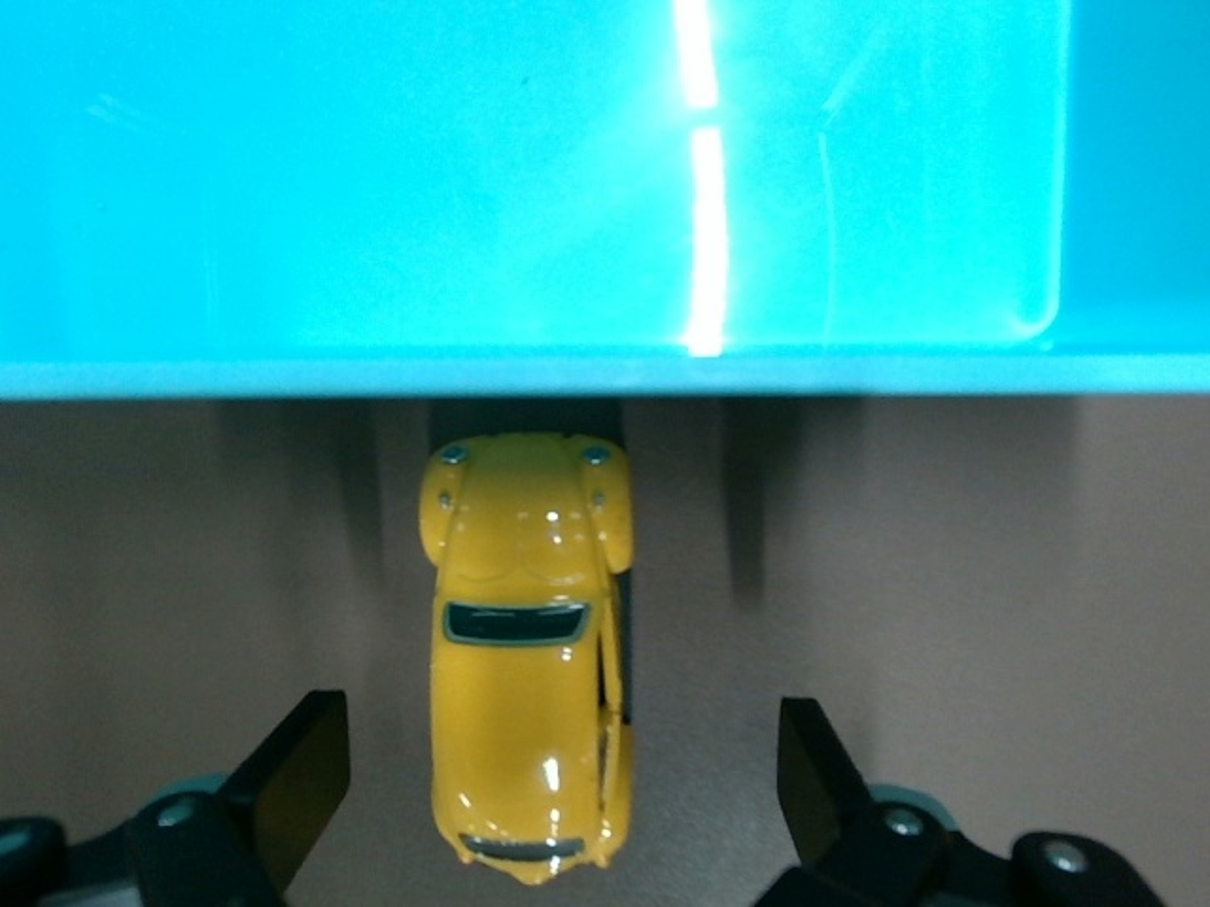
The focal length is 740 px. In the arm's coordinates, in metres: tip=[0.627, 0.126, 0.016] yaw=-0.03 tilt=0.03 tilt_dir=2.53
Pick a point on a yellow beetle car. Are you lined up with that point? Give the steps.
Yellow beetle car: at (530, 650)
Where the gripper would land: (565, 738)
Error right in the picture ≈ -0.006 m
Error up in the picture ≈ 0.024 m
Picture right, in the arm's axes = (cos(yaw), sin(yaw)) = (cos(-0.03), sin(-0.03)) = (1.000, -0.030)
Picture up, in the arm's axes = (-sin(yaw), cos(yaw)) = (0.030, 1.000)
Move = error right × picture right + error up × picture up = -0.006 × (1.000, -0.030) + 0.024 × (0.030, 1.000) = (-0.005, 0.024) m
Target = tip + move = (0.627, 0.126) + (-0.005, 0.024) = (0.622, 0.150) m
Length of the move = √((-0.005)² + 0.024²) = 0.025 m
Lined up (within 0.02 m)? 0.025 ≥ 0.02, so no
